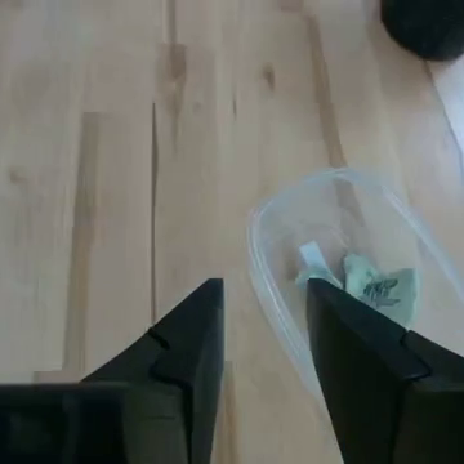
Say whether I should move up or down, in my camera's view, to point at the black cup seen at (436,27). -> Looks like up.
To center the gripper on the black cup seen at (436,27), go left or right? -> Right, that's it.
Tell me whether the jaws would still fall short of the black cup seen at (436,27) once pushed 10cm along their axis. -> Yes
